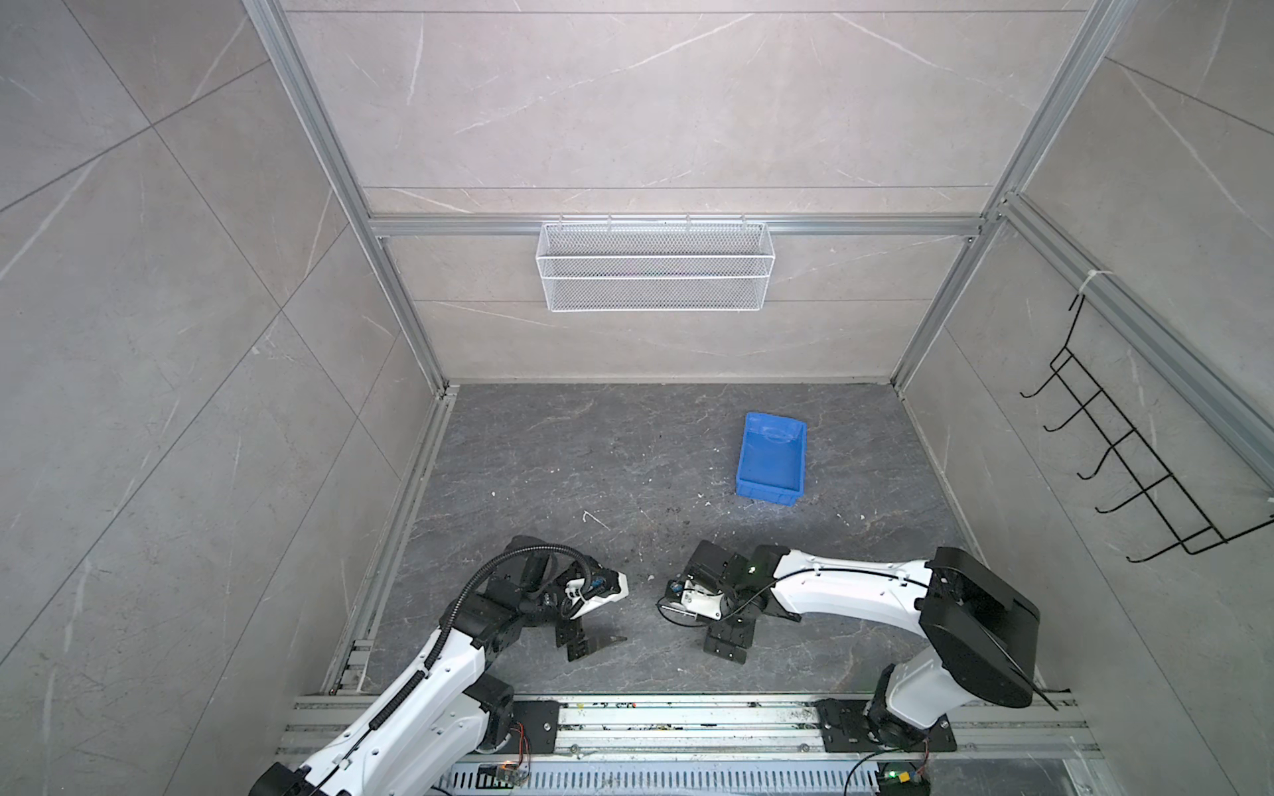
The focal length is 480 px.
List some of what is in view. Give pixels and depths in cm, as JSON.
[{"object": "black wire hook rack", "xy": [1127, 466], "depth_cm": 68.0}, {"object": "aluminium mounting rail", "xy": [654, 729], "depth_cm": 76.1}, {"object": "perforated cable tray", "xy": [949, 777], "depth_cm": 71.0}, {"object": "white wire mesh basket", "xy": [578, 275], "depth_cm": 95.9}, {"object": "blue plastic bin", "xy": [772, 449], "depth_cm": 109.9}]
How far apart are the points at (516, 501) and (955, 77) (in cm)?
107.9
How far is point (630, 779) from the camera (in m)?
0.713
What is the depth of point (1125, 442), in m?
0.690
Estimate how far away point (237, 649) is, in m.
0.667
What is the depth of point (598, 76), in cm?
76.1
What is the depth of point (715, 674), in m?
0.801
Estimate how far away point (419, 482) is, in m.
1.065
